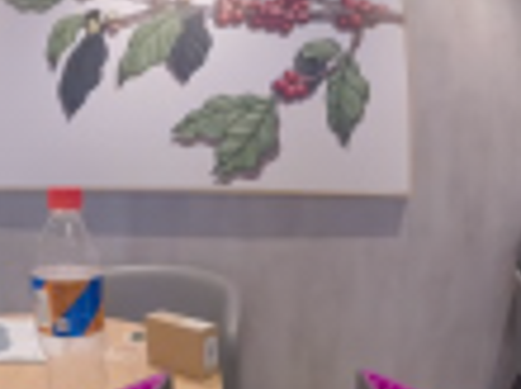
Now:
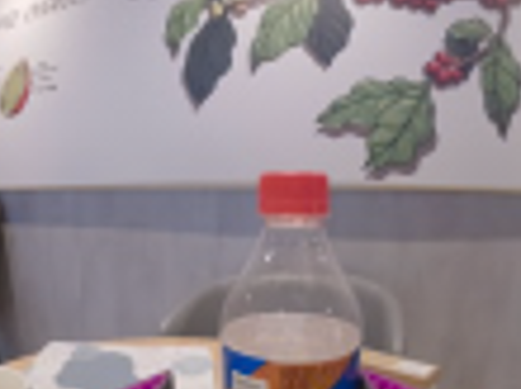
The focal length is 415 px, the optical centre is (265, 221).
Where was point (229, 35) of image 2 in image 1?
[102, 52]
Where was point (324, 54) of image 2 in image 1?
[182, 71]
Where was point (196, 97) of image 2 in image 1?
[69, 108]
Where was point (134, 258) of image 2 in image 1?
[13, 256]
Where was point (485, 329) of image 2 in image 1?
[330, 319]
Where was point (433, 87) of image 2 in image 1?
[279, 102]
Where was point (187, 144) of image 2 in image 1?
[59, 151]
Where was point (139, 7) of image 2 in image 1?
[27, 21]
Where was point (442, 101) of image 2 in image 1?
[287, 115]
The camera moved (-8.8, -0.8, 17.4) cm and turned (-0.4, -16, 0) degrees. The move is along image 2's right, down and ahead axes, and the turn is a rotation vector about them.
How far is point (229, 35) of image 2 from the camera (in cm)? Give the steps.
Same point in image 1: (102, 52)
Lens distortion: too large to triangulate
Estimated depth ≈ 132.7 cm
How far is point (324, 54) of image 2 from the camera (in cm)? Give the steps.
Same point in image 1: (182, 71)
Lens distortion: too large to triangulate
Estimated depth ≈ 126.4 cm
